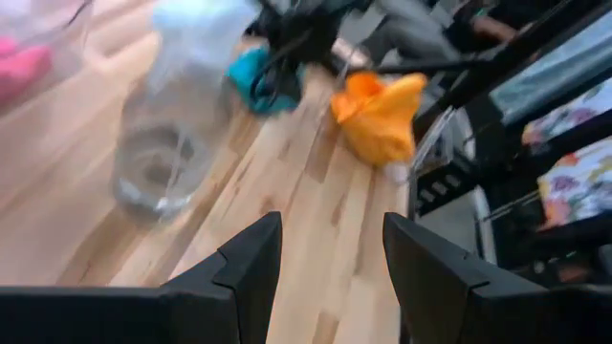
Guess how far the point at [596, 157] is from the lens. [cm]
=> 196.7 centimetres
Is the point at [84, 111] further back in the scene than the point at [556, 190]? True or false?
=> False
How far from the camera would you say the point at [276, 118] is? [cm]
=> 53.3 centimetres
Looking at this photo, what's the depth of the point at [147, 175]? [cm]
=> 29.8 centimetres
